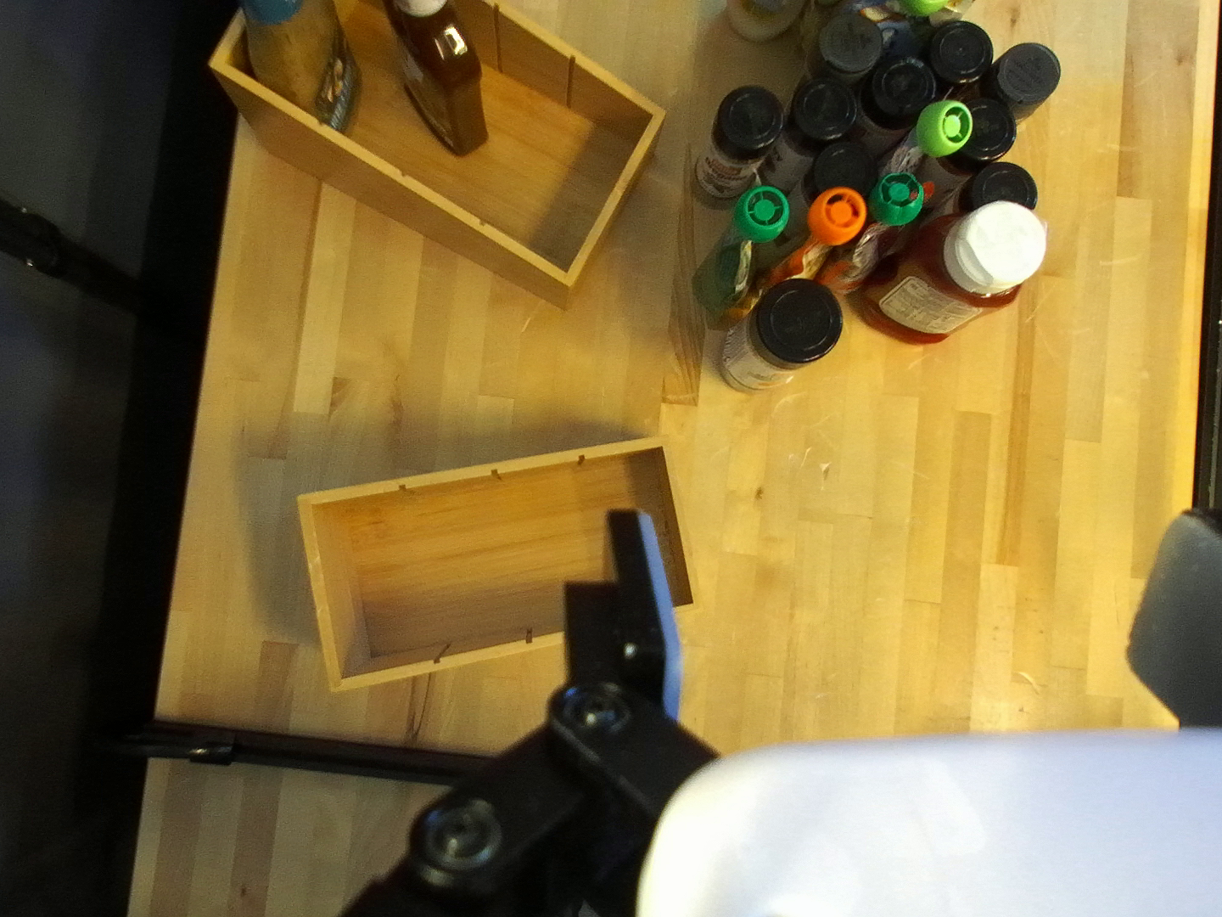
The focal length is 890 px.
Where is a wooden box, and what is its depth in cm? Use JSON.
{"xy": [447, 552], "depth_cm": 67.0}
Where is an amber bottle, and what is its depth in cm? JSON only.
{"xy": [436, 52], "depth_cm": 56.1}
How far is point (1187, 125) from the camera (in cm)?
70.0
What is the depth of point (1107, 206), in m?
0.696
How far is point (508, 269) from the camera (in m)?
0.662
